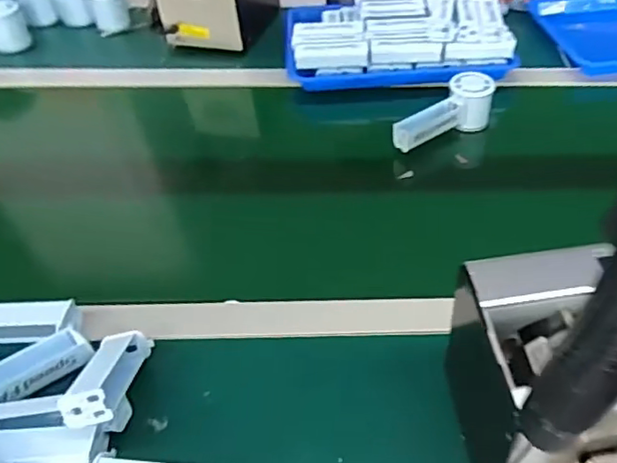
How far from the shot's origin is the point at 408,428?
44.9cm

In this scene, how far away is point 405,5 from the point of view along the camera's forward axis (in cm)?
92.7

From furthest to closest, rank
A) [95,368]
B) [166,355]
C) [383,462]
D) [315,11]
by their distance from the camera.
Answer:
[315,11]
[166,355]
[95,368]
[383,462]

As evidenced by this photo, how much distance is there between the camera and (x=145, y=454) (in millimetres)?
475

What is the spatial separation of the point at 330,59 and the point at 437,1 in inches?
7.50

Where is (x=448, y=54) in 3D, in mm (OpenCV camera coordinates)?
(203, -252, 814)

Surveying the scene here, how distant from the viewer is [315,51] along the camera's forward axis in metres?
0.840

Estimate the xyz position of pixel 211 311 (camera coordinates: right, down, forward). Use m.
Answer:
(-0.091, 0.081, 0.595)

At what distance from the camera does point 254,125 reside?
1037 mm

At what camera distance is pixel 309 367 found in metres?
0.504

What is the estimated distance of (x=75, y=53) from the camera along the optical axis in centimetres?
106.9

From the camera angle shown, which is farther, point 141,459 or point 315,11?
point 315,11

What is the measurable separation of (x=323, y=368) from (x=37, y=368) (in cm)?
23.8

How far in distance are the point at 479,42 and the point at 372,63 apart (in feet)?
0.504

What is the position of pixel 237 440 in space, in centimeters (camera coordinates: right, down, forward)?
(-5.5, 17.2, 48.2)

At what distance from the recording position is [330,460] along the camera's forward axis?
44.9 centimetres

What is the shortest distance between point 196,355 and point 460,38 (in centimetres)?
56.3

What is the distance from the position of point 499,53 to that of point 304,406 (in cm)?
57.9

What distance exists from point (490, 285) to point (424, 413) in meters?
0.147

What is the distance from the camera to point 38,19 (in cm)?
103.1

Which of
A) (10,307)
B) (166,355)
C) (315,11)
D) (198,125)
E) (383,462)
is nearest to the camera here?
(383,462)

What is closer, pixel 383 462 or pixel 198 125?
pixel 383 462

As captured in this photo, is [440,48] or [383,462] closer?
[383,462]
